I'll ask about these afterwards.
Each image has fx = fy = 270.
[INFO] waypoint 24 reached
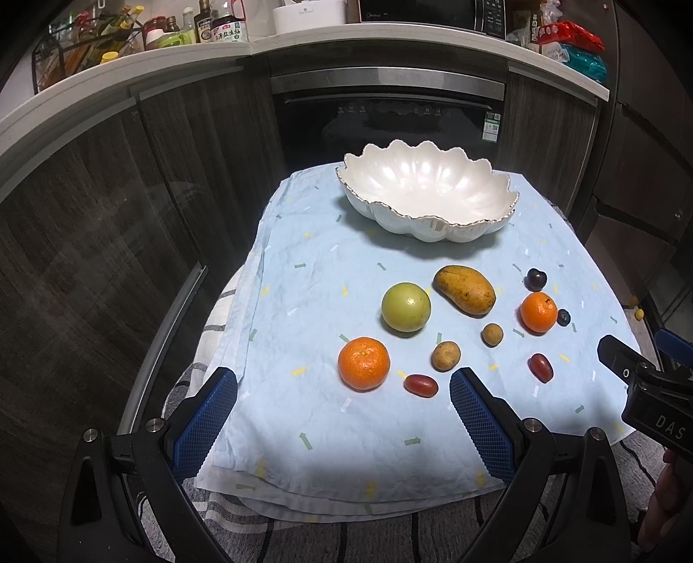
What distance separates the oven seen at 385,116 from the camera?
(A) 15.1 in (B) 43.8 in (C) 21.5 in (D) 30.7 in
(C) 21.5 in
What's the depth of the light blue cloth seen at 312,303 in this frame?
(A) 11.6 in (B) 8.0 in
(A) 11.6 in
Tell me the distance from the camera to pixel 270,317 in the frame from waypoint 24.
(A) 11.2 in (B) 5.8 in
(A) 11.2 in
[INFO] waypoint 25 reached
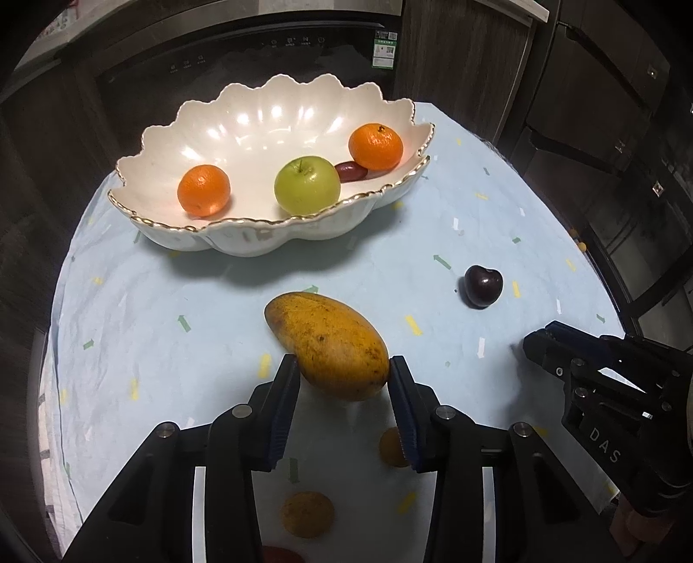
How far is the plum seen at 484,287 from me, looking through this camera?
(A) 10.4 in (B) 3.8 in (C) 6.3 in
(C) 6.3 in
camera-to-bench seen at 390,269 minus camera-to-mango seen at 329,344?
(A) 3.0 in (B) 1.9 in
(A) 3.0 in
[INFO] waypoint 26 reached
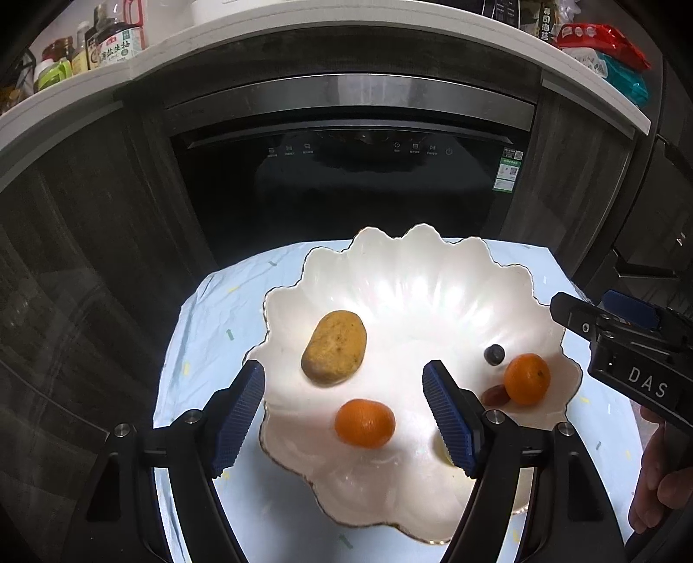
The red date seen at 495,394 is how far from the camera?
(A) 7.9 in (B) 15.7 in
(A) 7.9 in
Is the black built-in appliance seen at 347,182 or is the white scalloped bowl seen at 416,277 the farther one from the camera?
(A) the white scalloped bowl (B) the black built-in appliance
(B) the black built-in appliance
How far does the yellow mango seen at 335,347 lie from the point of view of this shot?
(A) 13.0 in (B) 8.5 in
(B) 8.5 in
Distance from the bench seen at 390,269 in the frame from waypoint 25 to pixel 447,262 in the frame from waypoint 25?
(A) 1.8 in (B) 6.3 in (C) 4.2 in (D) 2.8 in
(A) 1.8 in
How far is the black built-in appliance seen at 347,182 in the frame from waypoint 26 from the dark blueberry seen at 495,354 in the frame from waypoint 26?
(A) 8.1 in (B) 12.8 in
(B) 12.8 in
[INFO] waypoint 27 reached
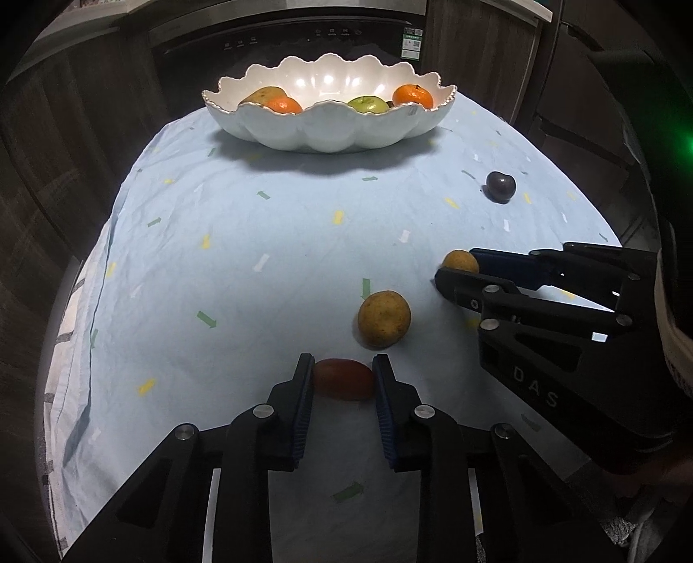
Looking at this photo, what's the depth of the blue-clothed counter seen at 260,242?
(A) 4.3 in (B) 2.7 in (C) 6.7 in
(C) 6.7 in
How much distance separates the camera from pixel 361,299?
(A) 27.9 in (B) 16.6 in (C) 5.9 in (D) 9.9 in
(C) 5.9 in
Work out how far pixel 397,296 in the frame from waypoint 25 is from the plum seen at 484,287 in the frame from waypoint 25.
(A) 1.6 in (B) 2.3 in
(B) 2.3 in
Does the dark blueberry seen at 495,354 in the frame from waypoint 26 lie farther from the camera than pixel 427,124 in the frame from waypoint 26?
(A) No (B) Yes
(A) No
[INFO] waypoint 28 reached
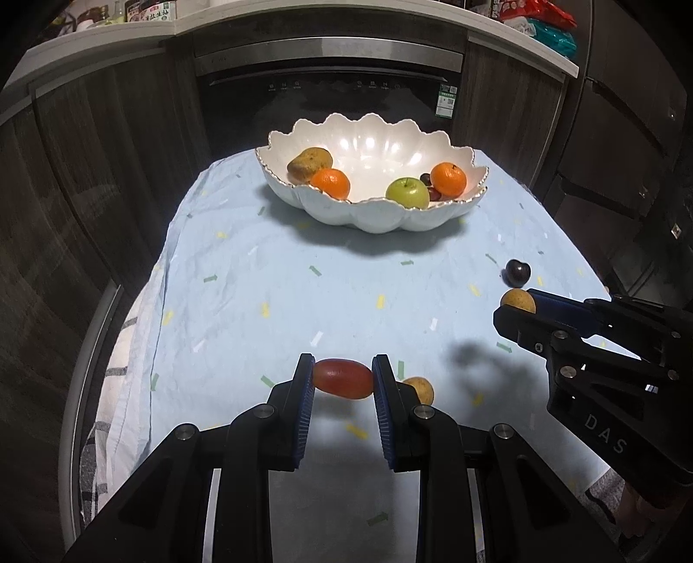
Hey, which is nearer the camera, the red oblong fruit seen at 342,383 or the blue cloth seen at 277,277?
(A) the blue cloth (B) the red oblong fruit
(B) the red oblong fruit
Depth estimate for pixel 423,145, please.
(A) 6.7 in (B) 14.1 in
(B) 14.1 in
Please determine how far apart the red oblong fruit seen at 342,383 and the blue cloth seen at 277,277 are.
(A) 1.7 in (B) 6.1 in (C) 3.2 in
(B) 6.1 in
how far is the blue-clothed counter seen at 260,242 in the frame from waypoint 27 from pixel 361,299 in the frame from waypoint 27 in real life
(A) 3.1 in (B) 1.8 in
(A) 3.1 in
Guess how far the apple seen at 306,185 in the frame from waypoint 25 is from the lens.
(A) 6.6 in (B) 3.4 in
(A) 6.6 in
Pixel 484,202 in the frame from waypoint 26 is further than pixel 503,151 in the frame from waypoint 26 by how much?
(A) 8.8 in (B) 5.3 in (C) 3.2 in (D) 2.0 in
(C) 3.2 in
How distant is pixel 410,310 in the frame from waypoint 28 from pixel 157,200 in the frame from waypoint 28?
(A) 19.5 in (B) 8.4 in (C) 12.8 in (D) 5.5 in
(A) 19.5 in
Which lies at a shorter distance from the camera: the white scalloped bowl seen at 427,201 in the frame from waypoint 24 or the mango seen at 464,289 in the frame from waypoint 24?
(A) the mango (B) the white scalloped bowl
(A) the mango
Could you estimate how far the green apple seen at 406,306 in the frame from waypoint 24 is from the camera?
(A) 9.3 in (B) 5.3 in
(A) 9.3 in
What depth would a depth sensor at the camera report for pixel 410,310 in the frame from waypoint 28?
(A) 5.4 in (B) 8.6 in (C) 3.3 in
(B) 8.6 in
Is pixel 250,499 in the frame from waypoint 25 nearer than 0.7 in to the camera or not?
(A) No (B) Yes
(A) No
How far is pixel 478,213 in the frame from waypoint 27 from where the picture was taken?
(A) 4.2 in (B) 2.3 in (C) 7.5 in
(C) 7.5 in
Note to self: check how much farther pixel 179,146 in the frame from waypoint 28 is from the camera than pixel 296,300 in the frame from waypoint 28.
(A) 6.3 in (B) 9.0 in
(B) 9.0 in
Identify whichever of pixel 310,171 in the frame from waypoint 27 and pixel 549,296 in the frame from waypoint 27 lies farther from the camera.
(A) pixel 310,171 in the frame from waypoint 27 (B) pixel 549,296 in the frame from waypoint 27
(A) pixel 310,171 in the frame from waypoint 27
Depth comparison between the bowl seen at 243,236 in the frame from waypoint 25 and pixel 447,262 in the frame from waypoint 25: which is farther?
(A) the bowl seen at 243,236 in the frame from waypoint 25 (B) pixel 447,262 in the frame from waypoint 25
(B) pixel 447,262 in the frame from waypoint 25
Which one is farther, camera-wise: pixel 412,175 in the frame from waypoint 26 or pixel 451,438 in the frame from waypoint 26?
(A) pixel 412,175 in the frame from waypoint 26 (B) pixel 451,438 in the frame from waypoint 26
(A) pixel 412,175 in the frame from waypoint 26
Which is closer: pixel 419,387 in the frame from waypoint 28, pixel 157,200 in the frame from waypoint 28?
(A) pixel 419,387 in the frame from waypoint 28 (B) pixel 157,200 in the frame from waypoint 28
(A) pixel 419,387 in the frame from waypoint 28
